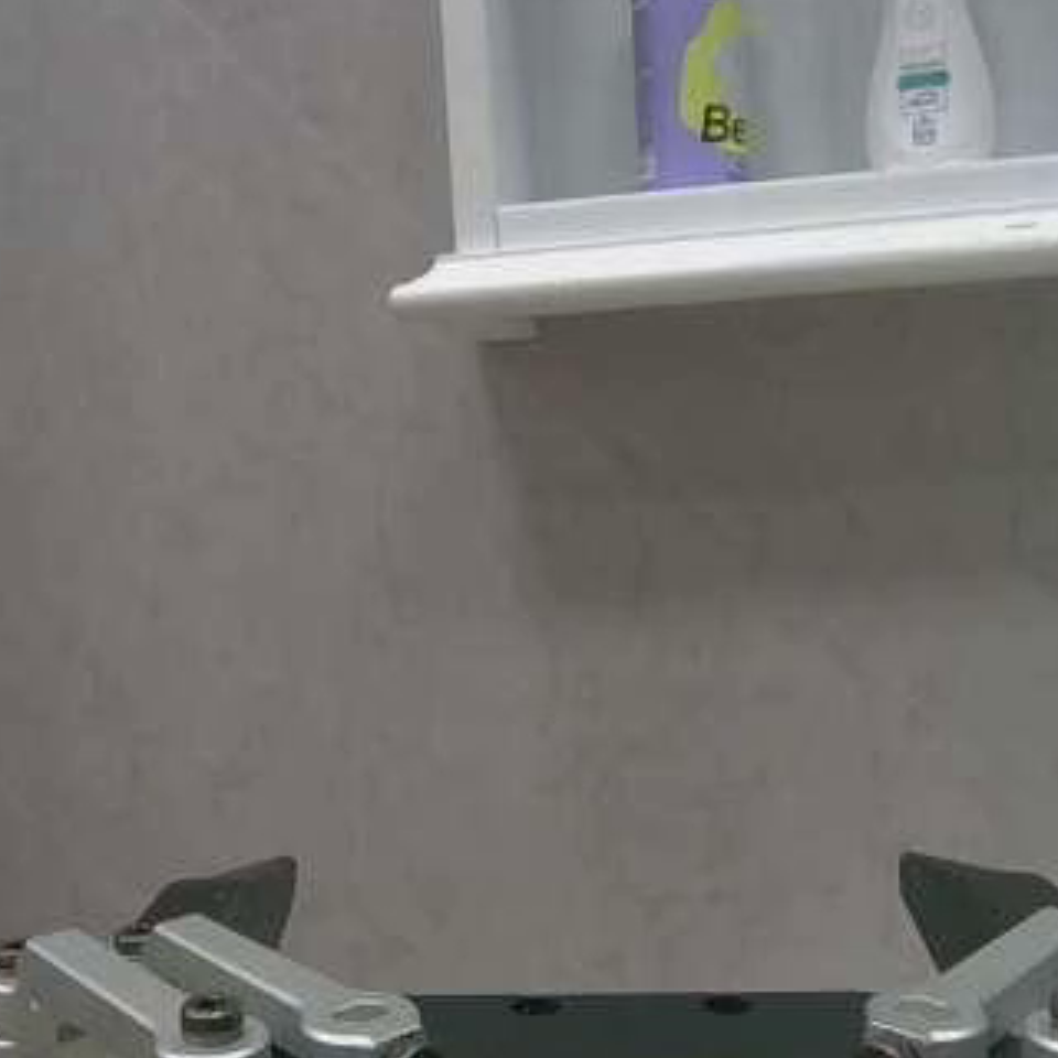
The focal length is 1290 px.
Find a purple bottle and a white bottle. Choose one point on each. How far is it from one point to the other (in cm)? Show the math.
Purple bottle: pixel (686, 34), depth ≈ 48.9 cm
White bottle: pixel (930, 104), depth ≈ 48.0 cm
Gap in the image plane ≈ 9.6 cm
Depth gap = 48.9 - 48.0 = 0.9 cm
Total distance = √(gap in the image plane² + depth gap²) = √(9.6² + 0.9²) = 9.6 cm
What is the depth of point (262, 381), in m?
0.603
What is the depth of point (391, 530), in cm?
60.0
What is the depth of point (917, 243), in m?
0.439
